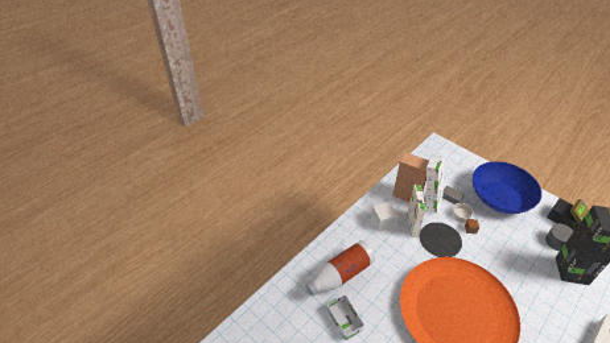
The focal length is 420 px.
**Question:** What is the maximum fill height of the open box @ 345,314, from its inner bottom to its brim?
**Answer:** 2 centimetres.

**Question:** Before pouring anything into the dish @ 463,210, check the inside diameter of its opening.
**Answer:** 5 centimetres.

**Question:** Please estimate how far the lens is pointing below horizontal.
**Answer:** 46°.

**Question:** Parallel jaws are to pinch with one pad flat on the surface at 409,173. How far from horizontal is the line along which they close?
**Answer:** 1°.

